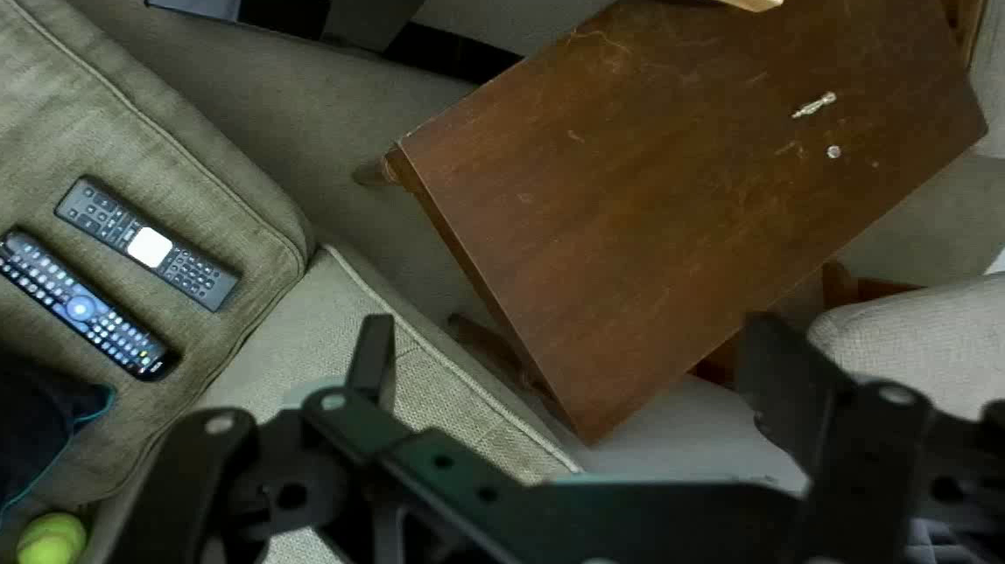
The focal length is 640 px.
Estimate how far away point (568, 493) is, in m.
0.089
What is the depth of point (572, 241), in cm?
66.4
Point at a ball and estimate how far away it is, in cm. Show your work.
Position in the image: (51, 539)
Opposite edges: (20, 537), (87, 537)
Size in pixels = 87 − 20 = 67 px
Physical size ≈ 6.9 cm
Distance = focal length × physical size / size in pixels = 640 × 6.9 / 67 = 65.9 cm
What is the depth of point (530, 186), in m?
0.648
